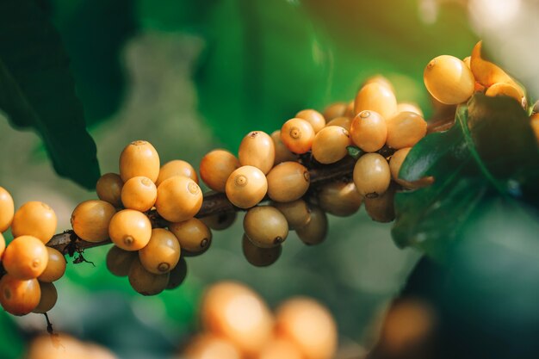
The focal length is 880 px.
the single round berry @ (34, 221) camera range:
25 centimetres
distance from camera to the yellow coffee cherry @ (449, 80):
26 centimetres
